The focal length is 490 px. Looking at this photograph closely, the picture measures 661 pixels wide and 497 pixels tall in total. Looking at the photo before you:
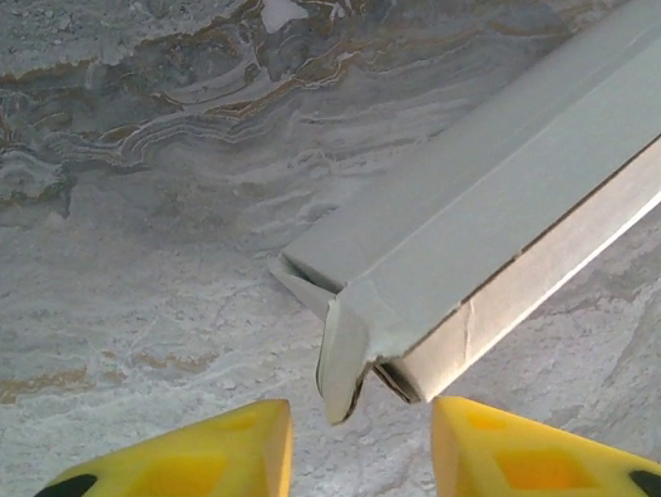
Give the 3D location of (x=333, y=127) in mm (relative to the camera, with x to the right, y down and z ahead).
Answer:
(1, -57, 233)

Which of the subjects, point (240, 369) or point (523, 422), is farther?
point (240, 369)

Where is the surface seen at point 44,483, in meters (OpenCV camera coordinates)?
(-0.119, 0.098, 0.209)

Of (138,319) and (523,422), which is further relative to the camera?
(138,319)

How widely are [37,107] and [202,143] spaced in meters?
0.072

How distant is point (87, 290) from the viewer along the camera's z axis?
0.216m

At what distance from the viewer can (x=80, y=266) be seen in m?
0.217

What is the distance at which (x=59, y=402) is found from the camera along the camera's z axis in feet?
0.696

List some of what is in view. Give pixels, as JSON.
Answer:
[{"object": "paper box", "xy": [497, 240]}]

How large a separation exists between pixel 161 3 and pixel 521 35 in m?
0.178

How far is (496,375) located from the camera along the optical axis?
0.234 meters

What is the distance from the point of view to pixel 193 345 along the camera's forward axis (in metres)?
0.220

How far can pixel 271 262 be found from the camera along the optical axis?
0.735 feet

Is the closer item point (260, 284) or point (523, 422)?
point (523, 422)

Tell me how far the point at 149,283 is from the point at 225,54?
0.361ft

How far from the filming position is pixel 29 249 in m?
0.215

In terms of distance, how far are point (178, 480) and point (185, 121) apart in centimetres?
18.2

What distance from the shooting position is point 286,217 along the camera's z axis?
8.97 inches
